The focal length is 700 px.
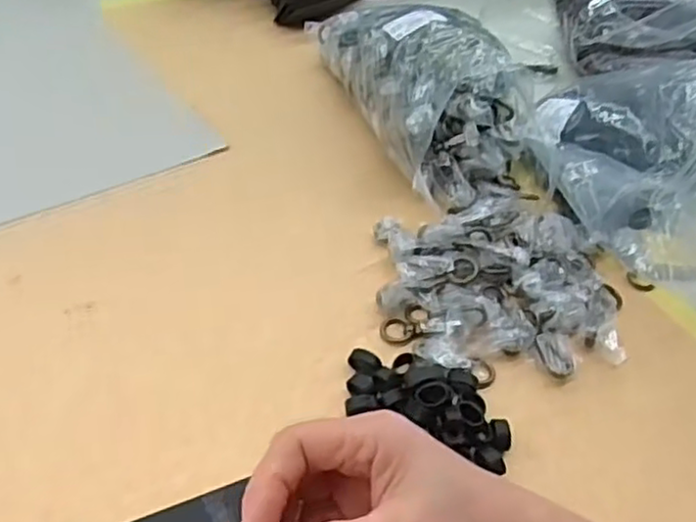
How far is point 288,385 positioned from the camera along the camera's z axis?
1.502 ft

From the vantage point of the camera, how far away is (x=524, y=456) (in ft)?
1.435

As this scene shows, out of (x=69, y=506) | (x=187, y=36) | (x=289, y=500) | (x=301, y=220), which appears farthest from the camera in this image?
(x=187, y=36)

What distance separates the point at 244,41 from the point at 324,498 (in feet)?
1.794

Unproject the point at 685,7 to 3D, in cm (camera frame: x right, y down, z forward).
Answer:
(35.6, -26.7, 72.8)

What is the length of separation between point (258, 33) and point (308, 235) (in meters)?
0.307

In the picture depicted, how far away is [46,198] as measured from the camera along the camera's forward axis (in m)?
0.566

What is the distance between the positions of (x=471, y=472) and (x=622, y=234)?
0.329 m

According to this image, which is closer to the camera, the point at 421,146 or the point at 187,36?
the point at 421,146

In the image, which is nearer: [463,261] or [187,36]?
[463,261]

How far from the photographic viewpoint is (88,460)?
0.408 m

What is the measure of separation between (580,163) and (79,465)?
17.50 inches

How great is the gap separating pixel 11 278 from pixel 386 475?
0.322 m

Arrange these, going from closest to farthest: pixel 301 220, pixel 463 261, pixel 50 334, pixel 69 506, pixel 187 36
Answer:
1. pixel 69 506
2. pixel 50 334
3. pixel 463 261
4. pixel 301 220
5. pixel 187 36

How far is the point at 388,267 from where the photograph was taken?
0.536 m

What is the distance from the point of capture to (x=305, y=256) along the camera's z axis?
54.7cm

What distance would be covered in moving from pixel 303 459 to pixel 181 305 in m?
0.219

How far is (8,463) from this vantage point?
39.9 centimetres

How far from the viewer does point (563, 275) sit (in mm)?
522

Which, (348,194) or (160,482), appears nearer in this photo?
(160,482)

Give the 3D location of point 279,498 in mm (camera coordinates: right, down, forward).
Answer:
(-30, 103, 304)

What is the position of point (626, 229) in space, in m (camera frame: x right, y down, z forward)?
(0.230, -0.026, 0.571)

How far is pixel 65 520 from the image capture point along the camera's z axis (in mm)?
378
